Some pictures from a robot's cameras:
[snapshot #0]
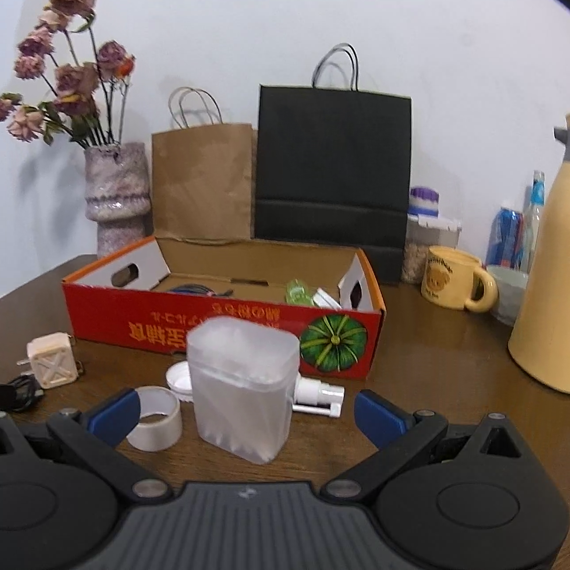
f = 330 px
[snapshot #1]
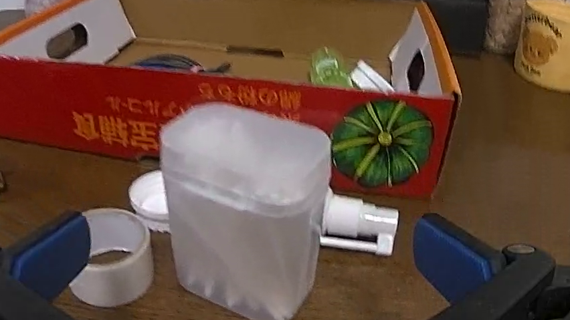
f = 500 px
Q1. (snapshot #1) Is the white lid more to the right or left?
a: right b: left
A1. b

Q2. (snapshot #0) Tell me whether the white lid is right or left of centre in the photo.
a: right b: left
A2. b

